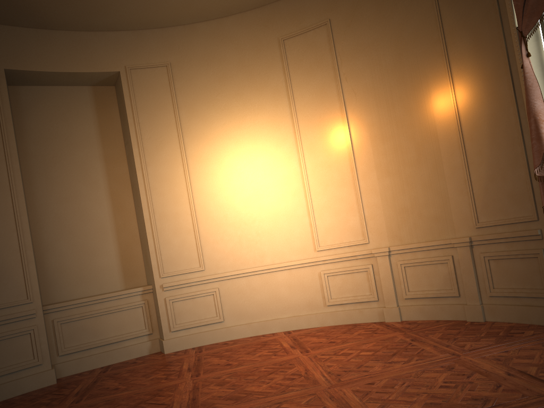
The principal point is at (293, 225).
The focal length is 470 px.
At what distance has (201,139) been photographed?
6.30 meters

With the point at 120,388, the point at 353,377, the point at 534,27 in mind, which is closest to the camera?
the point at 353,377

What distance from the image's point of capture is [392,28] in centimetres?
535

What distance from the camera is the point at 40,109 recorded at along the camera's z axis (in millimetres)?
6166

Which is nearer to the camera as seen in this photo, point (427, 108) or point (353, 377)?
point (353, 377)

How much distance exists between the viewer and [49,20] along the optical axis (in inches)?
223

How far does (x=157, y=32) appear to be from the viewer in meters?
6.31

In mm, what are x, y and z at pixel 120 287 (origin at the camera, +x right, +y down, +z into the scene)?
(-2350, 834, 6403)

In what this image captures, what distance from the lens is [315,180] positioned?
604cm

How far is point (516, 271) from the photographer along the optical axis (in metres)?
4.55

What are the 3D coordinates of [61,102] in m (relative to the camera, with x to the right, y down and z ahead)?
(-3.10, -1.64, 6.30)

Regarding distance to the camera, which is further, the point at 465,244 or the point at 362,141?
the point at 362,141

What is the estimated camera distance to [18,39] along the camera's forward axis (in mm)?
5668

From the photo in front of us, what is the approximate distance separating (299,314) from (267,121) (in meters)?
2.57

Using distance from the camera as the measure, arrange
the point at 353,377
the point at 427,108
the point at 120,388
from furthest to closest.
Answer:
the point at 427,108 → the point at 120,388 → the point at 353,377

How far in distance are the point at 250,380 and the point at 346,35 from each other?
13.6 feet

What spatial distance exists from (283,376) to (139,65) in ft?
14.7

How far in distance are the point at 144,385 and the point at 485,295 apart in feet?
11.7

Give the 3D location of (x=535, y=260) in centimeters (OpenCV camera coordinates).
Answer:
(224, 32, 435)

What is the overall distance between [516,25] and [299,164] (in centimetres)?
288

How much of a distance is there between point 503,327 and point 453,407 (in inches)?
76.1

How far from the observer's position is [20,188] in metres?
5.48
